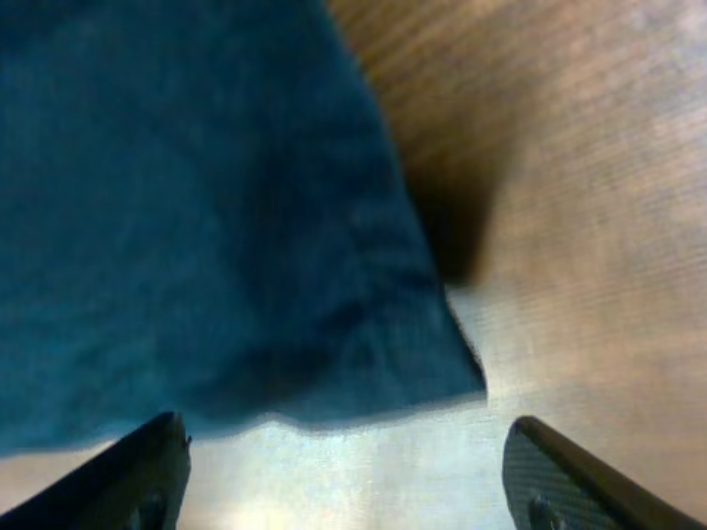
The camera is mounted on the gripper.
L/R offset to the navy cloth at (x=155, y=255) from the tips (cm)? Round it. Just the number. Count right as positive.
-4

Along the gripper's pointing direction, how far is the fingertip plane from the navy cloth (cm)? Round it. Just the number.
3

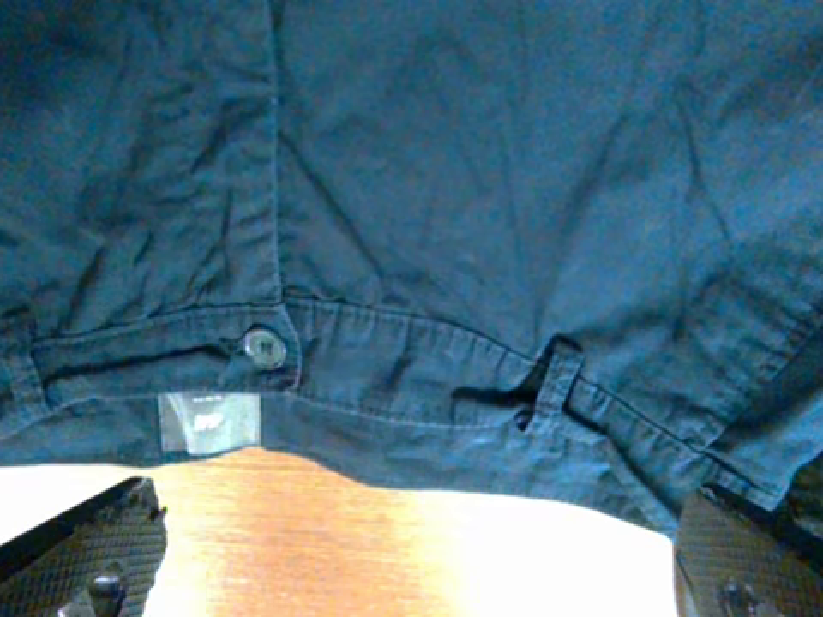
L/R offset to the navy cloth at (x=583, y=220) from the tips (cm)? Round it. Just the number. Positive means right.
+6

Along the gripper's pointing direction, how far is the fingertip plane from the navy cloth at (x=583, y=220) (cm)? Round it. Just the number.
13

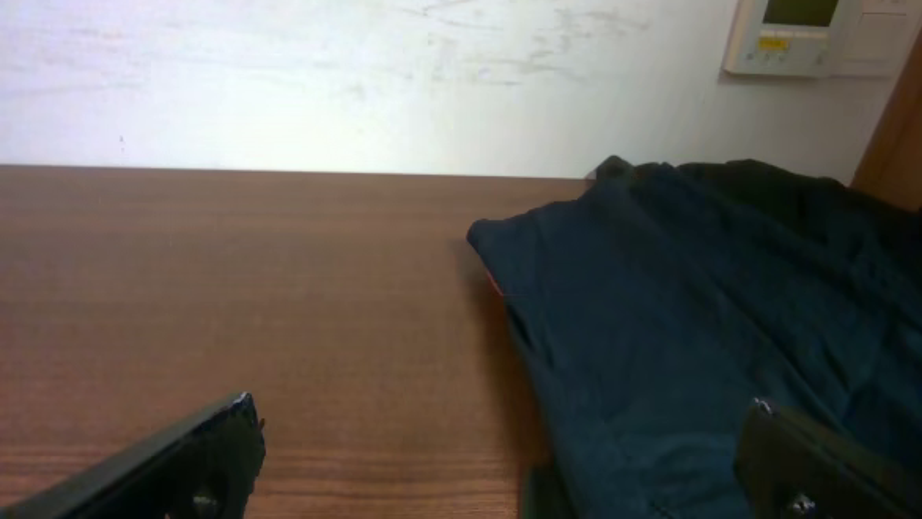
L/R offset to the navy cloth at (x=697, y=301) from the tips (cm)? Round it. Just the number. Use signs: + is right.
+14

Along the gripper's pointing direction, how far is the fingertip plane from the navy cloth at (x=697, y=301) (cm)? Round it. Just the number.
24

